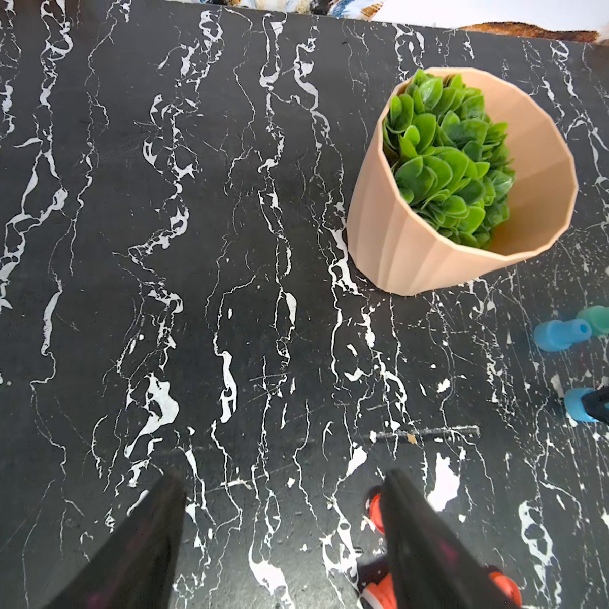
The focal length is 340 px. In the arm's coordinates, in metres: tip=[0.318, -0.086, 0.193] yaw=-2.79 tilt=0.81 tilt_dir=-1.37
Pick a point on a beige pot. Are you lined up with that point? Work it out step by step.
Beige pot: pixel (410, 261)
Spot straight below the gripper: (252, 447)
Offset right in the picture ≈ 0.099 m
Offset up in the picture ≈ 0.113 m
Picture right, in the arm's axes = (cos(yaw), sin(yaw)) = (cos(-2.79), sin(-2.79)) = (-0.939, -0.344)
Picture up, in the arm's axes = (-sin(yaw), cos(yaw)) = (0.344, -0.939)
Move = offset right · picture right + offset up · picture up = 0.099 · (-0.939, -0.344) + 0.113 · (0.344, -0.939) = (-0.054, -0.140) m
Goal = tip + move = (0.318, -0.086) + (-0.054, -0.140) = (0.264, -0.226) m
Distance to move = √((-0.054)² + (-0.140)²) = 0.150 m
Lined up (within 0.02 m)? 0.150 ≥ 0.02, so no
